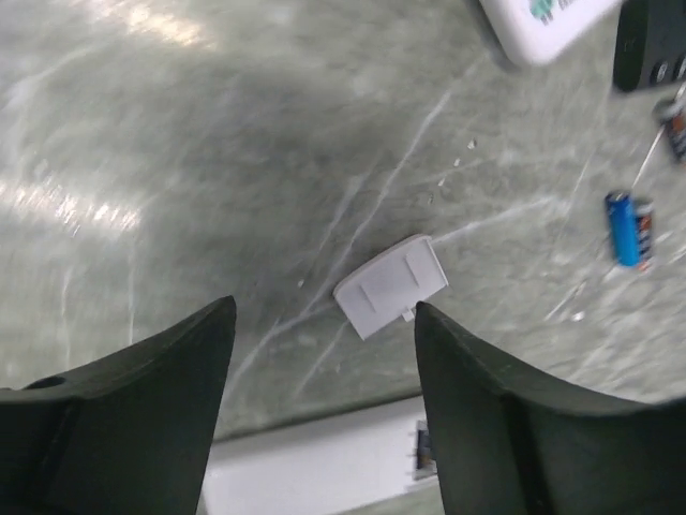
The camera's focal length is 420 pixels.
> farther from camera: the spot at pixel (x=279, y=346) or the spot at pixel (x=134, y=388)? Answer in a sentence.
The farther one is the spot at pixel (x=279, y=346).
> farther from camera: the grey cover at pixel (x=391, y=284) or the spot at pixel (x=447, y=489)? Answer in a sentence.
The farther one is the grey cover at pixel (x=391, y=284).
> farther from camera: the spot at pixel (x=568, y=147) or the spot at pixel (x=138, y=121)? Answer in a sentence.
The farther one is the spot at pixel (x=568, y=147).
> farther from camera: the spot at pixel (x=480, y=27) or the spot at pixel (x=605, y=340)? Answer in a sentence.
The farther one is the spot at pixel (x=605, y=340).
> how far between the spot at pixel (x=447, y=489) and the spot at pixel (x=138, y=121)
Answer in a sentence.
I get 0.147 m.
> Calculate the distance from the spot at pixel (x=605, y=340) to the grey cover at pixel (x=391, y=284). Answer in a sentence.
They're about 0.155 m apart.
> How far is the spot at pixel (x=134, y=388) located from the spot at pixel (x=279, y=346)? Tell me briefly.
Just about 0.115 m.
> Roughly how far is the spot at pixel (x=568, y=147) from the spot at pixel (x=480, y=27) in the actual scene? Tell me briefly.
About 0.072 m.
